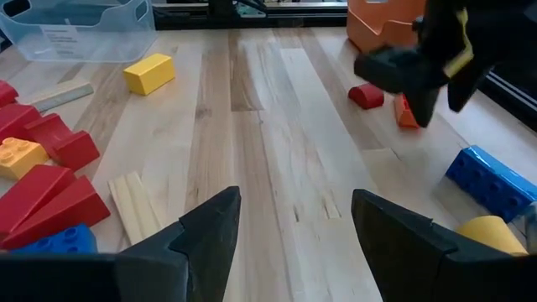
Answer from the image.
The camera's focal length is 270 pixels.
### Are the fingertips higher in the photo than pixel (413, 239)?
Yes.

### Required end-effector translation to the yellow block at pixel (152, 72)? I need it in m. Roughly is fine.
Travel 0.17m left, 0.03m up and 0.27m forward.

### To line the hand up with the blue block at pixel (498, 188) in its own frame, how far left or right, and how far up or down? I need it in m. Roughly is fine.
The gripper should go 0.18m right and 0.05m down.

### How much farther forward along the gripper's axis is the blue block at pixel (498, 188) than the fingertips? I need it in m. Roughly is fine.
The blue block at pixel (498, 188): 0.10m.

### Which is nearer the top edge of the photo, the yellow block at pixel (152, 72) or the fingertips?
The yellow block at pixel (152, 72) is nearer the top of the photo than the fingertips.

